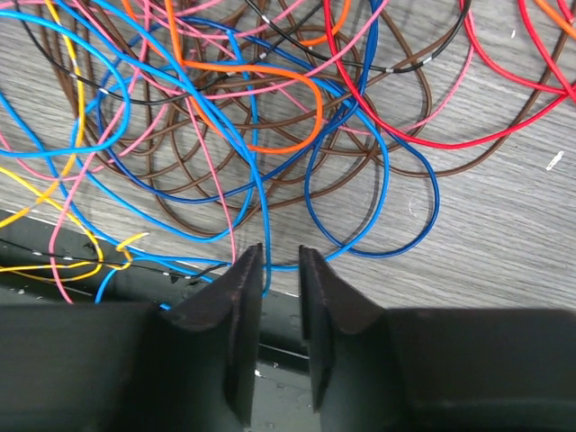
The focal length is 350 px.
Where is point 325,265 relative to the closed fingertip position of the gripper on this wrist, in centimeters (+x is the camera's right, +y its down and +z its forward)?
(1.5, -0.1, -3.0)

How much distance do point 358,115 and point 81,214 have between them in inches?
4.87

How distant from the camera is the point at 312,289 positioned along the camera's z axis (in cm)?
9.8

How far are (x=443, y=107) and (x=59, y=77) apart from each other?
15.6 centimetres

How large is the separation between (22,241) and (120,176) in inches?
2.70

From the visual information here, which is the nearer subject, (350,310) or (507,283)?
(350,310)

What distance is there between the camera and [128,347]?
0.032 metres

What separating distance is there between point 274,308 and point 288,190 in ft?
0.225

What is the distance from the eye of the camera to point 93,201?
0.525 ft

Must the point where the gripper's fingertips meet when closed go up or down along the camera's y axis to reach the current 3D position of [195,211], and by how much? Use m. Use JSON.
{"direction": "up", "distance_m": 0.020}

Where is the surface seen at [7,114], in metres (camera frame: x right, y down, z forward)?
(-0.121, -0.043, 0.150)

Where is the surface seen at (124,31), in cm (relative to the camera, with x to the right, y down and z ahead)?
(-6.4, -7.1, 13.5)

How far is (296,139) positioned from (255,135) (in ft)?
0.055

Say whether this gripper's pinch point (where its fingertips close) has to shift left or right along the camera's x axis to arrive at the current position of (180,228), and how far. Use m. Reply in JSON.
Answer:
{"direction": "left", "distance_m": 0.048}

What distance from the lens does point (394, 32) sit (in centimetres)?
13.1

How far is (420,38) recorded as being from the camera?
0.132 m

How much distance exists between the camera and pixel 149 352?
1.35 inches

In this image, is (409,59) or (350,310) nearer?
(350,310)

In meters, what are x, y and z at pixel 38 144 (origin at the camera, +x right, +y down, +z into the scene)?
(-0.110, -0.031, 0.152)

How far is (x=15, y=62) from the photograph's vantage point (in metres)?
0.143

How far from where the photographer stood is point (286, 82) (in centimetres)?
12.5

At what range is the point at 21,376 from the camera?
31 millimetres

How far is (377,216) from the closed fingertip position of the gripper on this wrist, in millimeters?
44

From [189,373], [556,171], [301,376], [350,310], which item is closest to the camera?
[189,373]

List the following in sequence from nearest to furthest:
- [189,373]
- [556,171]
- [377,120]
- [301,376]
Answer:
1. [189,373]
2. [377,120]
3. [556,171]
4. [301,376]

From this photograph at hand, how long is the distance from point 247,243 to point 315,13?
9.8 centimetres

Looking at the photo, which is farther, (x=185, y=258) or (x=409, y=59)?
(x=185, y=258)
